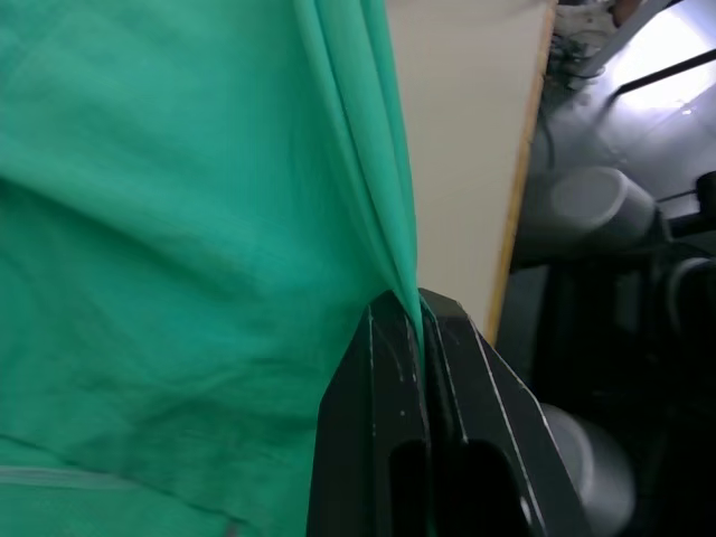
| the spot at (251, 350) depth (from camera) | 9.8 cm |
| the spot at (584, 217) depth (from camera) | 38.3 cm |
| the spot at (137, 231) depth (from camera) | 10.5 cm |
